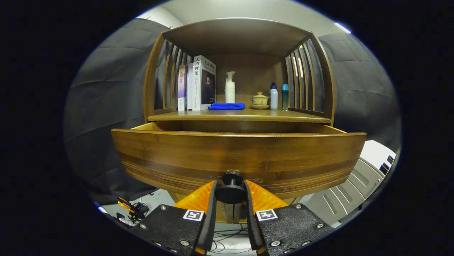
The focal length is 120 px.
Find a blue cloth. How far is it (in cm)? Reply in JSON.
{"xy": [216, 106], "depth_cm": 45.7}
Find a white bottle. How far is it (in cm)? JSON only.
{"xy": [229, 84], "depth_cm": 46.8}
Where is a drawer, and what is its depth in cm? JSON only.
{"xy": [297, 156], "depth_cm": 12.6}
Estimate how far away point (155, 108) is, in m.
0.820
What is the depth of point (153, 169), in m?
0.157
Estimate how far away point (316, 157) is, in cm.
12.4
